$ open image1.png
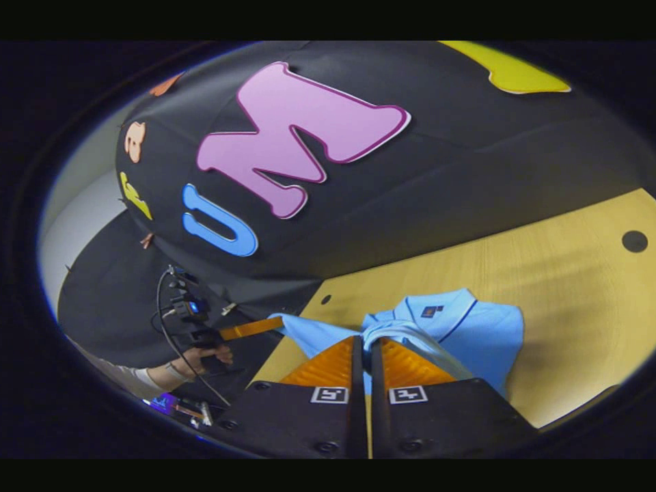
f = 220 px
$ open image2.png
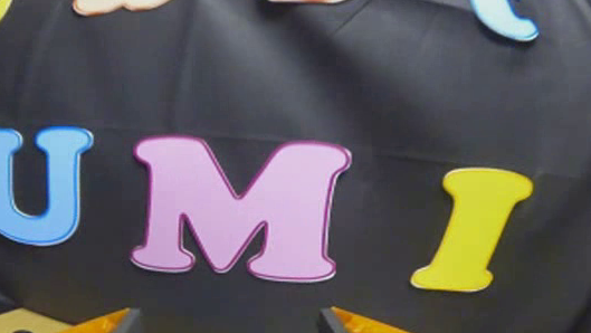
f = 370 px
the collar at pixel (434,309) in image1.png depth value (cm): 37.2
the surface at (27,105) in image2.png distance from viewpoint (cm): 55.6
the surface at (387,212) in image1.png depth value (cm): 46.8
